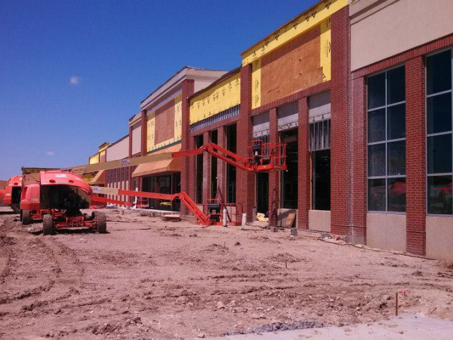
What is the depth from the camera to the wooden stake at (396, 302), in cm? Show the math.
Opposite edges: (396, 292), (396, 316)
Real size across the line of sight ≈ 38.1 cm
Size in the image = 316 - 292 = 24 px
Focal length ≈ 450 px
Distance from the camera = focal length × real size / size in the image = 450 × 38.1 / 24 = 714.4 cm
